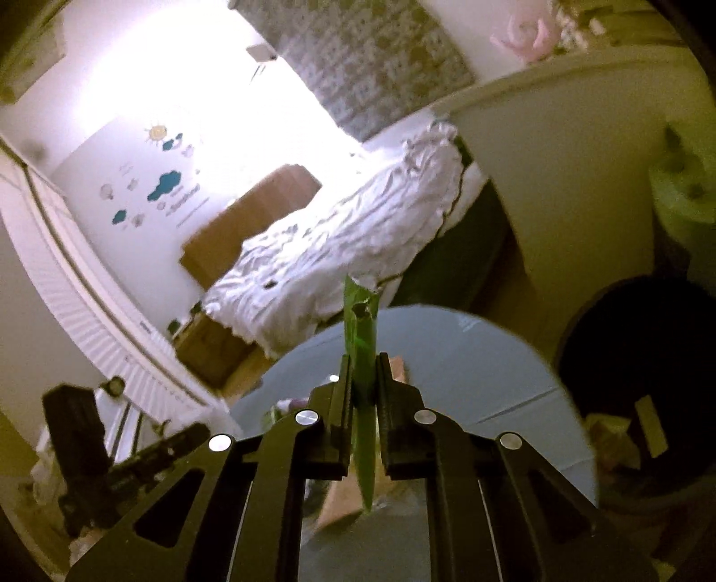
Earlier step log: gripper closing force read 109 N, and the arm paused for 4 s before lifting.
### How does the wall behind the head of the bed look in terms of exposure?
It is very bright and washed out by strong light.

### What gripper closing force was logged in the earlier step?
109 N

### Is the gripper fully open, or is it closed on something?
The gripper is closed on a thin object held between its fingers.

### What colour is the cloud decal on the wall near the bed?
Teal blue

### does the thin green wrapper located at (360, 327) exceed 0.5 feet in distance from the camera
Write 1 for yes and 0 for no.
0

